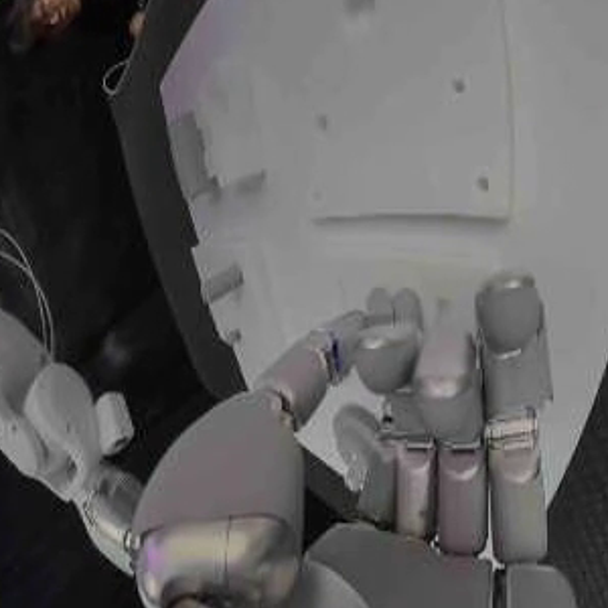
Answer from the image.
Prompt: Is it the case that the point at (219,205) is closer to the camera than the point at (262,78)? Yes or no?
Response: no

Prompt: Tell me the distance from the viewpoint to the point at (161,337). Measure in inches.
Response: 45.8

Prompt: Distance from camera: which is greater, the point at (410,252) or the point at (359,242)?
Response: point at (359,242)

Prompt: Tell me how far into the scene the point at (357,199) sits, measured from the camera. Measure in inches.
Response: 5.1

